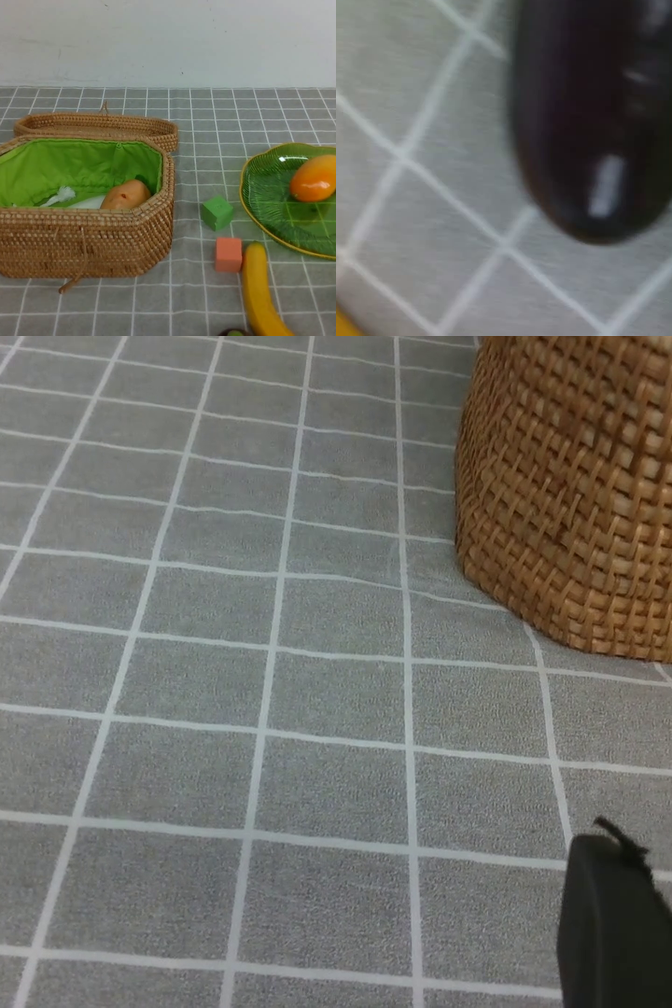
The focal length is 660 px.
- depth from camera for the eggplant near 616,73
(in centimeters) Roughly is fine. Spell it out.
- Twelve centimetres
- Can you tell if the surface at 496,191 is more than 10 centimetres away from the camera?
- Yes
- Give the 3D distance separating the surface at 435,182 and the surface at 607,41. (in centimeters) Roughly is fine. Spell it out.
- Nine centimetres
